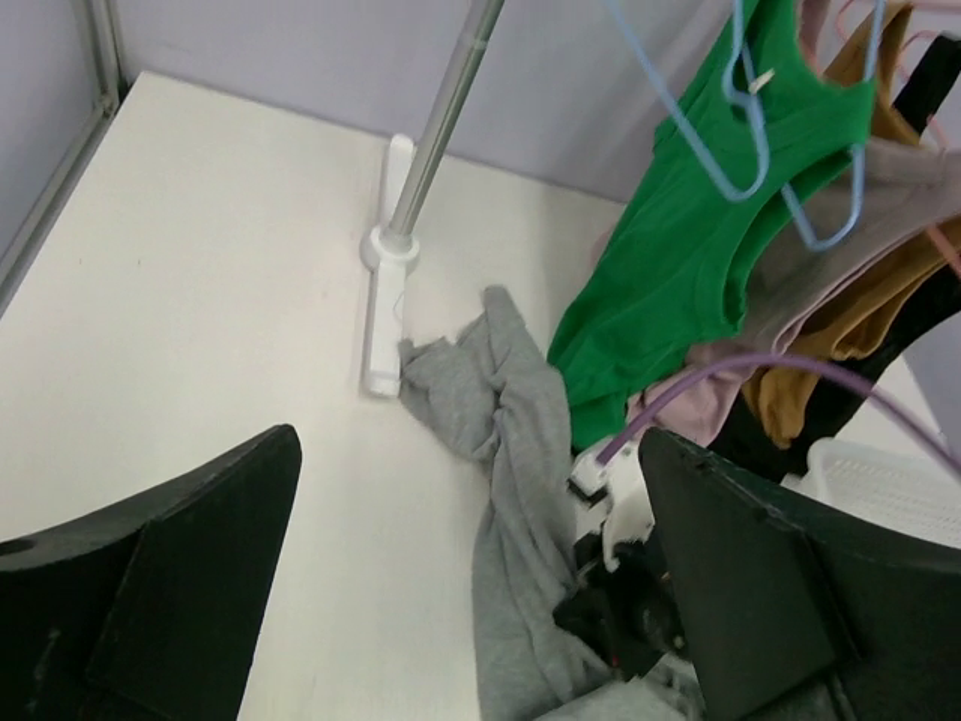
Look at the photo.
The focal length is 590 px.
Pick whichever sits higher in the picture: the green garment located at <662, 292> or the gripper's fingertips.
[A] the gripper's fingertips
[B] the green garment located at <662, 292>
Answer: [B]
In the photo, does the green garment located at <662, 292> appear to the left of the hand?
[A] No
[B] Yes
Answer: [A]
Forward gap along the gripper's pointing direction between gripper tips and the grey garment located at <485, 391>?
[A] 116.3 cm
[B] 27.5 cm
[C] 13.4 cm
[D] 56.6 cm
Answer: [B]
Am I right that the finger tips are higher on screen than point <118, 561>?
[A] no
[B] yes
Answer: [B]
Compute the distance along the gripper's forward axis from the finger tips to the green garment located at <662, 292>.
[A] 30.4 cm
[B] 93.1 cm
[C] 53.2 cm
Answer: [A]
